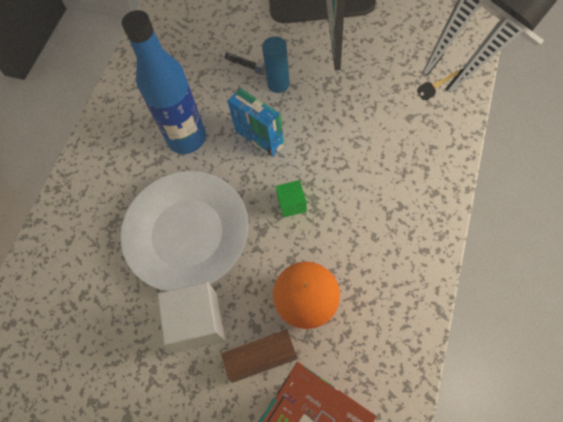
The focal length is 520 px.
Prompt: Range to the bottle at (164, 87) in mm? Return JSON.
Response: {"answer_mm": 609}

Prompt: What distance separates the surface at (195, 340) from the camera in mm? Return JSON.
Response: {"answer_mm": 588}

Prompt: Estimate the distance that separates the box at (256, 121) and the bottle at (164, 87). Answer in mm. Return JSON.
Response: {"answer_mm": 126}

